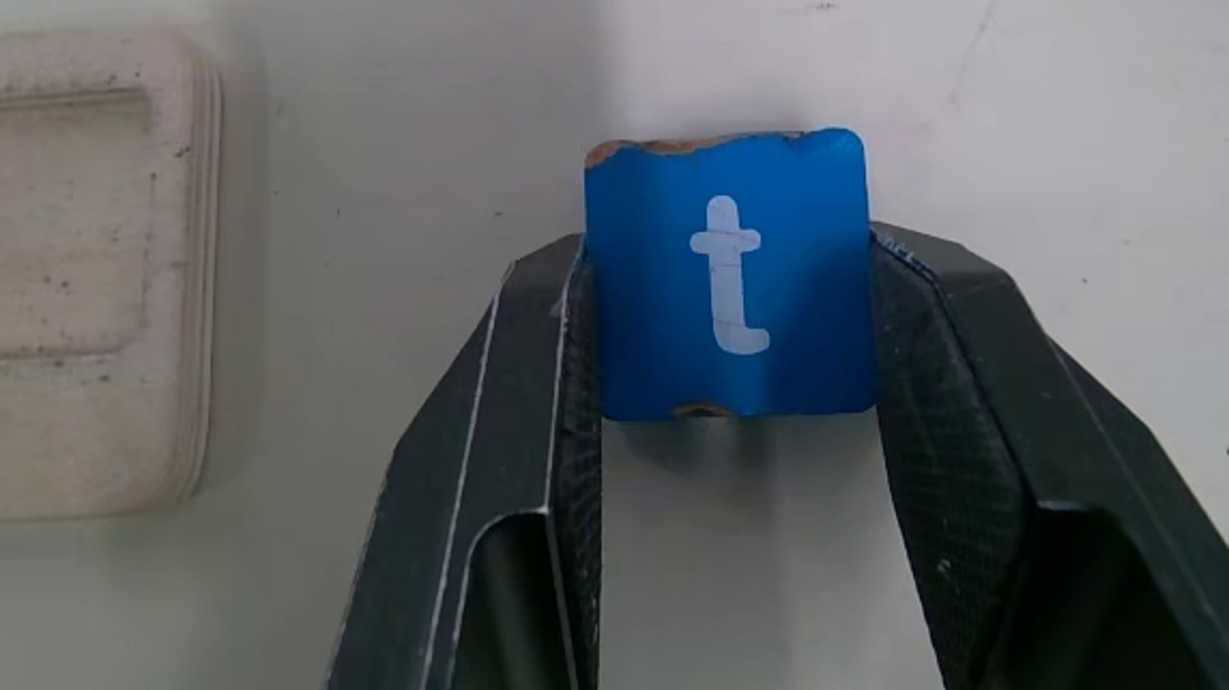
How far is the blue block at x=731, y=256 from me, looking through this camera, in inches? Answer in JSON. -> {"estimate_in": 4}
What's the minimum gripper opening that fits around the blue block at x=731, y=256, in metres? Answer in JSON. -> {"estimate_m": 0.03}
